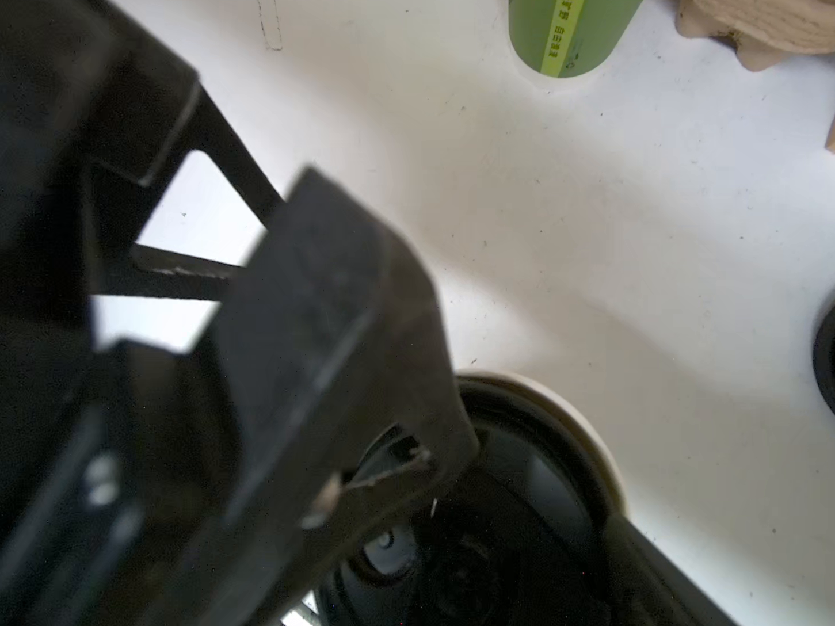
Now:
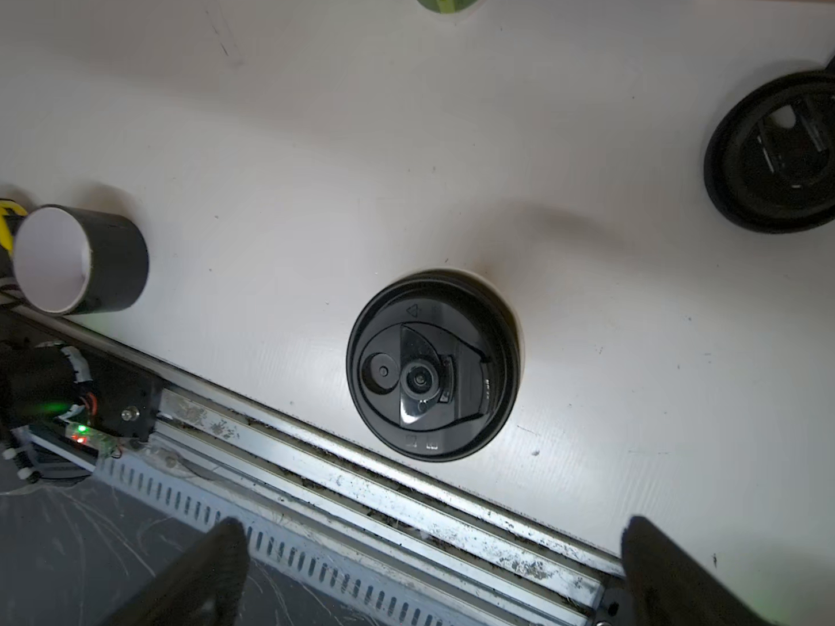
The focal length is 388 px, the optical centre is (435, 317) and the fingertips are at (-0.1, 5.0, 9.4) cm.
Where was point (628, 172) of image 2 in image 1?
[723, 324]
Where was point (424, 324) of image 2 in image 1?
[494, 485]
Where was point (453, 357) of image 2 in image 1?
[519, 561]
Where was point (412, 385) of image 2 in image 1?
[439, 597]
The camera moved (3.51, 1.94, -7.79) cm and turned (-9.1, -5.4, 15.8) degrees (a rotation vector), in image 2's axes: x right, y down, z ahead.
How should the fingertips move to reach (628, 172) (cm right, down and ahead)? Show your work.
Same point in image 1: (723, 324)
Lens distortion: small
Without the rotation = (723, 324) rotated by (9.1, 5.4, -15.8) degrees = (774, 168)
Disparity in x = 774 - 628 = 146 px
Pixels from centre = 774 - 435 = 339 px
Depth = (focal length * move right - pixels from centre * move ahead) / disparity = (388 * 3.51 - 339 * (-7.79)) / 146 = (1361.88 - (-2640.81)) / 146 = 4002.69 / 146 = 27.4 cm
Right of the camera ~ 13.6 cm
Down from the camera ~ -9.6 cm
Offset = (right, down, depth) - fingertips = (13.6, -9.6, 27.4) - (-0.1, 5.0, 9.4) = (13.7, -14.6, 18.0) cm
If I closed now, would that point be between the fingertips? no
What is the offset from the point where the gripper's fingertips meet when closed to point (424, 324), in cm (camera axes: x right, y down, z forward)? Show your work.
Same point in image 1: (494, 485)
Lens distortion: small
Without the rotation = (494, 485) rotated by (9.1, 5.4, -15.8) degrees = (562, 393)
Disparity in x = 562 - 424 = 138 px
Pixels from centre = 562 - 435 = 127 px
Depth = (focal length * move right - pixels from centre * move ahead) / disparity = (388 * 3.51 - 127 * (-7.79)) / 138 = (1361.88 - (-989.33)) / 138 = 2351.21 / 138 = 17.0 cm
Right of the camera = (x - centre x) * depth / focal length = (424 - 435) * 17.0 / 388 = -0.5 cm
Down from the camera = (y - centre y) * depth / focal length = (324 - 317) * 17.0 / 388 = 0.3 cm
Offset = (right, down, depth) - fingertips = (-0.5, 0.3, 17.0) - (-0.1, 5.0, 9.4) = (-0.4, -4.7, 7.6) cm
If I closed now, would that point be between the fingertips? no
